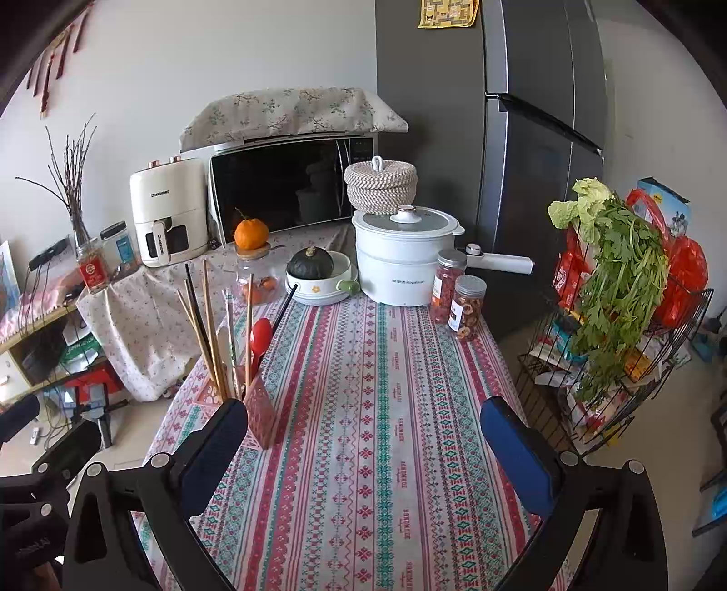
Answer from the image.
estimated depth of the spot at pixel (505, 190): 575 millimeters.
the spot at pixel (453, 197)–the spot at pixel (196, 241) distance: 743 millimeters.
the spot at pixel (405, 152) distance to camera: 828 millimeters.
point-to-point distance the spot at pixel (505, 190)–the spot at pixel (235, 255): 739 millimeters.
distance camera to the spot at pixel (196, 241): 661 millimeters.
